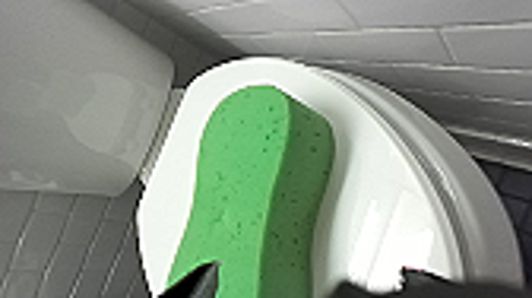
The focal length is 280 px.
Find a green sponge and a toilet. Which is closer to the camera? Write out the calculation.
Green sponge: at (264, 163), depth ≈ 20.7 cm
Toilet: at (413, 213), depth ≈ 18.6 cm
Depths: 18.6 < 20.7
Closer to the camera: toilet
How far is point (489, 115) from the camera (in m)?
0.390
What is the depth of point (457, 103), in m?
0.393
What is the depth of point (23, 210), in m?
0.634
